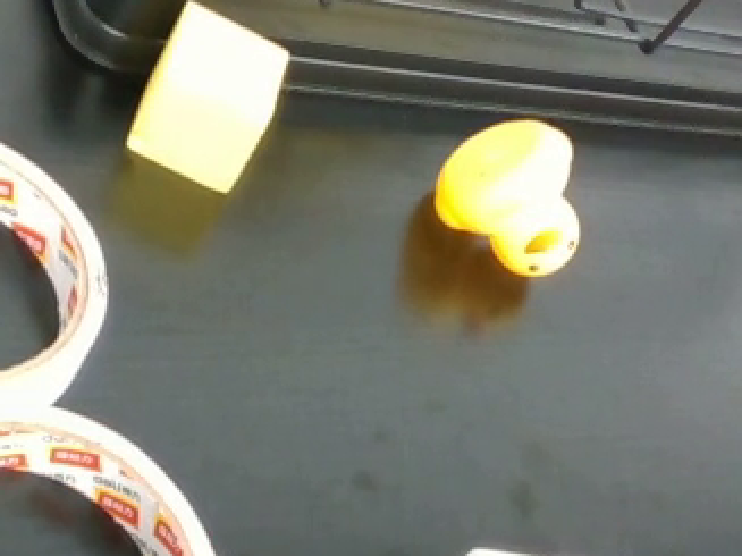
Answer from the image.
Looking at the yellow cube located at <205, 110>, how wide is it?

0.039 meters.

